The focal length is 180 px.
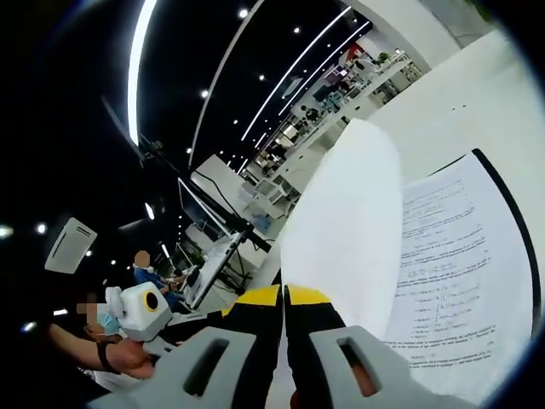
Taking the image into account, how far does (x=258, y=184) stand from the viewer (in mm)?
3446

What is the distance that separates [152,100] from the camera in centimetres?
188.0

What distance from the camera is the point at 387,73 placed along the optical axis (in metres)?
1.559

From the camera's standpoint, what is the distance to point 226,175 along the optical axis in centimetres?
461.2

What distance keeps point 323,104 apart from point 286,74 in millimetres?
1542

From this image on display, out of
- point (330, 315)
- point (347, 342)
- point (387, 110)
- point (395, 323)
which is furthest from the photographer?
point (387, 110)

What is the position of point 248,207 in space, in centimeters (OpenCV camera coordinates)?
(-74.4, -3.1, 423.0)

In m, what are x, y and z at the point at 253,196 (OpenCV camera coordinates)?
(-0.546, -0.257, 3.711)

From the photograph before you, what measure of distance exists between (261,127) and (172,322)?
5988 millimetres

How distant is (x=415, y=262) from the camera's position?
0.492 feet

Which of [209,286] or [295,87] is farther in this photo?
[295,87]

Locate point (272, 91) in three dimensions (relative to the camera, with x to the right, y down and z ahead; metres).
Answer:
(-0.219, -3.388, 4.420)

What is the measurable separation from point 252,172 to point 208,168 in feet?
4.564

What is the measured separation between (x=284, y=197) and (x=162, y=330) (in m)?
3.177

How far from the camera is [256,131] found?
543.8 cm

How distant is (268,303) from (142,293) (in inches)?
7.13

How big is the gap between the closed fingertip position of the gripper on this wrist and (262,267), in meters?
0.456

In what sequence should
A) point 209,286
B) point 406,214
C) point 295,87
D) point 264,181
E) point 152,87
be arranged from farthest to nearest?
point 295,87, point 264,181, point 152,87, point 209,286, point 406,214

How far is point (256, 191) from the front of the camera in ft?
11.781

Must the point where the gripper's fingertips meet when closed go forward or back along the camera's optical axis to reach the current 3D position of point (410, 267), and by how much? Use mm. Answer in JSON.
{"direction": "forward", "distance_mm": 27}

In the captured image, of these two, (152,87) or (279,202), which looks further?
(279,202)

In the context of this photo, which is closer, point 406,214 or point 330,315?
point 330,315

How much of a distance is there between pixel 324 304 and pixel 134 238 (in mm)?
1806

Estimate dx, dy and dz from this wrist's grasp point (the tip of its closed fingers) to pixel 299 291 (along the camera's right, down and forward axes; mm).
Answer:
(8, -11, -25)

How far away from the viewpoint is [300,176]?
2779 millimetres

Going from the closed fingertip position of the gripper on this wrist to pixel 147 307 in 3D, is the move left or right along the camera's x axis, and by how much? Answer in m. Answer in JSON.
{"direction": "left", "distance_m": 0.164}

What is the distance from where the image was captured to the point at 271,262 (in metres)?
0.536
